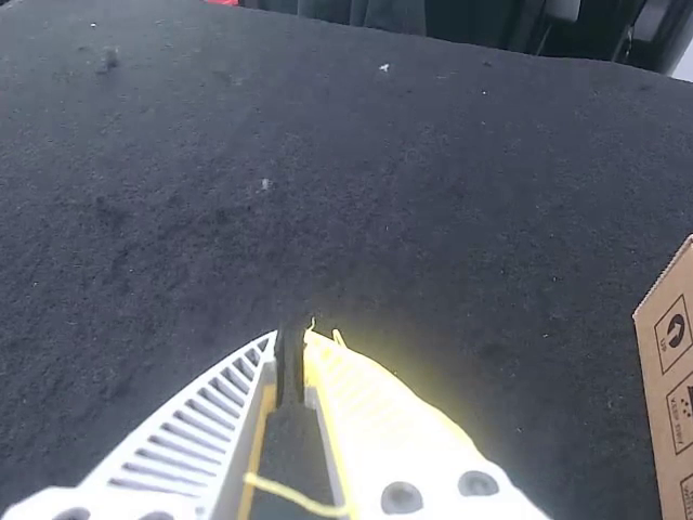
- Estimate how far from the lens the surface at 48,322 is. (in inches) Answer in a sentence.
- The distance between the lens and the surface at 48,322 is 10.1 in.
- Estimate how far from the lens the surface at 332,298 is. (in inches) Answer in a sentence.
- The distance between the lens and the surface at 332,298 is 10.6 in.
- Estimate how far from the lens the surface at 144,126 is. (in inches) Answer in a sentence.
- The distance between the lens and the surface at 144,126 is 14.5 in.
